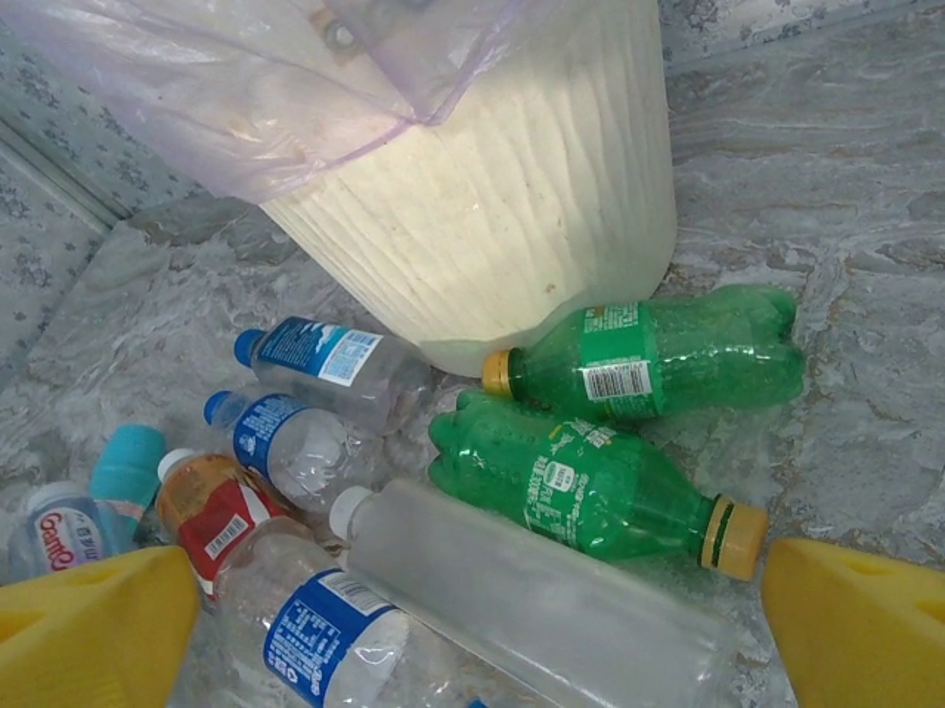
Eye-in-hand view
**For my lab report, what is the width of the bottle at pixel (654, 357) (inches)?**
2.2 in

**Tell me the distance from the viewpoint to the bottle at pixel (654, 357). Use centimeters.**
27.2 cm

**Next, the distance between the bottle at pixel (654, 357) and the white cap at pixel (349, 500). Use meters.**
0.177 m

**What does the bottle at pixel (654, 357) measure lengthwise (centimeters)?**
15.3 cm

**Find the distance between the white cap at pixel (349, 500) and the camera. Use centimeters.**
31.4 cm

